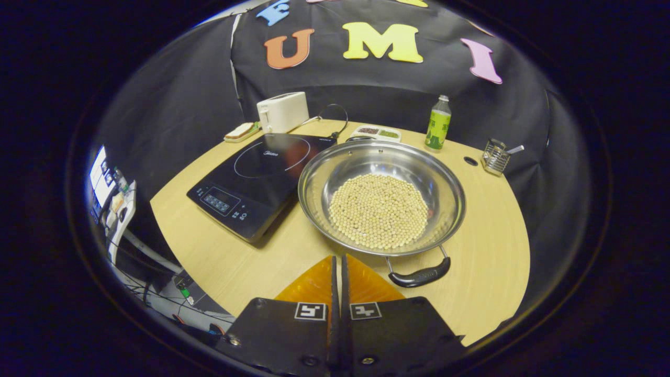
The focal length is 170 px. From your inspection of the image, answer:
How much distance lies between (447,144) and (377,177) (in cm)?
41.0

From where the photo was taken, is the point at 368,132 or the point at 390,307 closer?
the point at 390,307

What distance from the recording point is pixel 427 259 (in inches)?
8.58

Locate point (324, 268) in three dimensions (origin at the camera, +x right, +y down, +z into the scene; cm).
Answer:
(-0.9, 7.0, 12.4)

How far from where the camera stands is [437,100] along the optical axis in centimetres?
52.4

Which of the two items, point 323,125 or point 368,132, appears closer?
point 368,132

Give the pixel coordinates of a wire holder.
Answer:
(495, 155)

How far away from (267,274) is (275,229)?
9.5 centimetres

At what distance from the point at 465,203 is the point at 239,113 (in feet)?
3.952

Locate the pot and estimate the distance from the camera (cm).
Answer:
(381, 198), 30.7 cm

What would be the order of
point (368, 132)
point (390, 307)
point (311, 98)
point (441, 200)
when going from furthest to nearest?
point (311, 98), point (368, 132), point (441, 200), point (390, 307)

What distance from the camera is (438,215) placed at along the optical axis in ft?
0.808

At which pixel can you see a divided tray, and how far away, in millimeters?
(377,132), 551 millimeters

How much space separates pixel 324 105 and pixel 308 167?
63.8 centimetres

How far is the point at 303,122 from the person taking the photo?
674 mm

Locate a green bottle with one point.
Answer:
(438,123)

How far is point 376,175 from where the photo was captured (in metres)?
0.348

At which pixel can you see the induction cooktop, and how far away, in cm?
(259, 175), 31.6 cm

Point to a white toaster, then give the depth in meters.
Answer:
(282, 111), 0.522 meters

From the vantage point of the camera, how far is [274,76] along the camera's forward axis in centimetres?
66.1

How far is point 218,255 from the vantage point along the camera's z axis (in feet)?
0.752

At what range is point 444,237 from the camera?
0.569 feet

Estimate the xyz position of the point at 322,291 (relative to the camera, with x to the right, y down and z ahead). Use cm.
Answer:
(-0.9, 7.3, 9.2)
